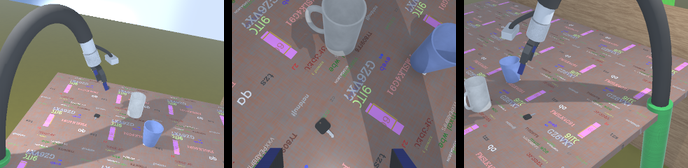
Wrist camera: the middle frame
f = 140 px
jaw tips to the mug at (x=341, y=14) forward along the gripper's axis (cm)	22.9
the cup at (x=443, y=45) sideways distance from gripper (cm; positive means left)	-22.9
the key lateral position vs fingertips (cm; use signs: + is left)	3.2
